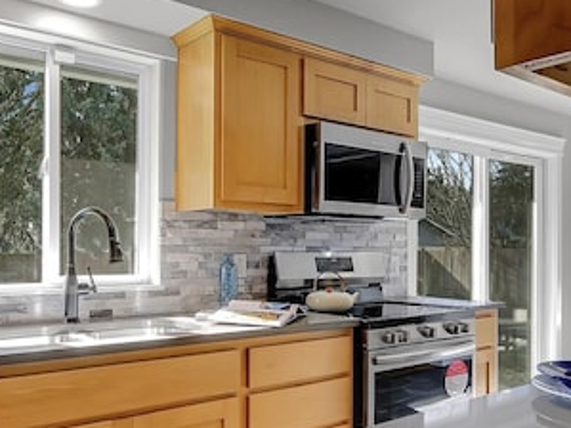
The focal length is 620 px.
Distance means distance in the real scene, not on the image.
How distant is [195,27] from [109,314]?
133 cm

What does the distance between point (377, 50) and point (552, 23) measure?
2945 mm

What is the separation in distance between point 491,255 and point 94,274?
3.25 metres

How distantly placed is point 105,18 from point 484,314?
247cm

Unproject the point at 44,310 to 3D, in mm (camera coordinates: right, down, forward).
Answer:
(-1003, 403, 2514)

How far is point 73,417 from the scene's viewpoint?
6.15 ft

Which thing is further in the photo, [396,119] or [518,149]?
[518,149]

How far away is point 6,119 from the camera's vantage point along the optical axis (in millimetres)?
2572

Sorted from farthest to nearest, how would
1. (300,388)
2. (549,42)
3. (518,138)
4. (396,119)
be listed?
1. (518,138)
2. (396,119)
3. (300,388)
4. (549,42)

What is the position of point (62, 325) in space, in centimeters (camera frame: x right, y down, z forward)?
(-90, 45, 243)

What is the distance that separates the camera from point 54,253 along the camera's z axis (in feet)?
8.64

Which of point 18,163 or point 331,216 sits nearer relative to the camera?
point 18,163

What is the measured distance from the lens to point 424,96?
4.20 metres

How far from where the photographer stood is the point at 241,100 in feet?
9.21

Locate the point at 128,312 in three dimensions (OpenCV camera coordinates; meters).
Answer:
(-0.71, 0.44, 2.73)

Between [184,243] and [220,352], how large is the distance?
0.82m

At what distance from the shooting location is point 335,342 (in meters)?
2.65

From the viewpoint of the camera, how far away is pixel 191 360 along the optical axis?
2176 millimetres

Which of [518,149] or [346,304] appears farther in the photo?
[518,149]

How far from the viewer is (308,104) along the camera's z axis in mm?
3070

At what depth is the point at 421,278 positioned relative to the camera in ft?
14.0

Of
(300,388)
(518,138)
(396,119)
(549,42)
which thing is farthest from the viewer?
(518,138)

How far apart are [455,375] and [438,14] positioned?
6.06 ft
